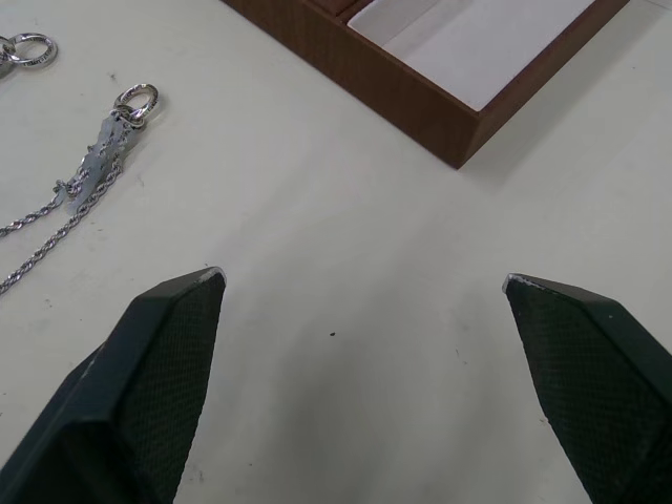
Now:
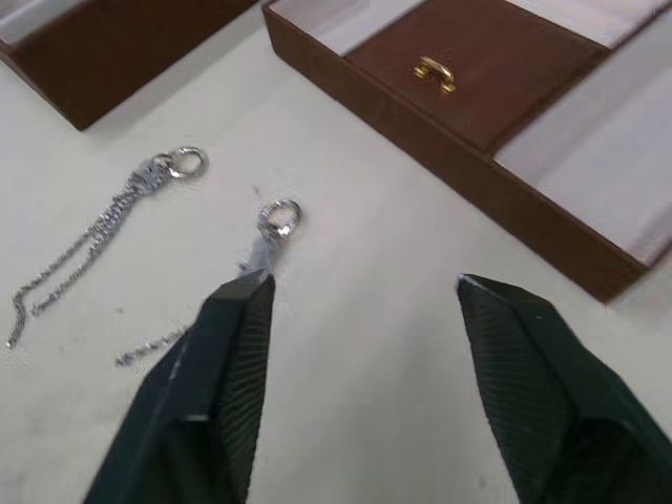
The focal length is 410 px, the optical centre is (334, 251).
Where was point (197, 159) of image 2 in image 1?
[45, 46]
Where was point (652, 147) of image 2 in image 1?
[512, 31]
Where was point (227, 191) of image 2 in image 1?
[79, 80]
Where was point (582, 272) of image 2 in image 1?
[434, 138]
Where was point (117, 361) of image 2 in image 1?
out of view
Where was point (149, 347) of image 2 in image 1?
out of view
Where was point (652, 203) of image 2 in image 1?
[508, 80]
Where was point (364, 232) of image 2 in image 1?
[227, 115]
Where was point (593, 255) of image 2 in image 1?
[439, 113]
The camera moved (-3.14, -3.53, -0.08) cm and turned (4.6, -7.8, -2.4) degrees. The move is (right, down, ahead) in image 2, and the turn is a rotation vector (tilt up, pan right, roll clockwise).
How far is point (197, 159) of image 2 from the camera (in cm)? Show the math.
Match in image 1: (45, 46)
Lens distortion: small
Corrected for the turn = (45, 46) rotated by (-4.6, 7.8, 2.4) degrees = (137, 90)
Disparity in y = 90 − 159 = -69 px
Pixels from centre = 90 − 251 = -161 px
Depth = (focal length × move down − pixels from centre × move ahead) ÷ disparity = (410 × (-3.53) − (-161) × (-0.08)) ÷ (-69) = (-1447.3 − 12.88) ÷ (-69) = -1460.18 ÷ (-69) = 21.2 cm
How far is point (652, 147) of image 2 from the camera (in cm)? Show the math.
Match in image 1: (512, 31)
Lens distortion: too large to triangulate
Depth ≈ 17.7 cm
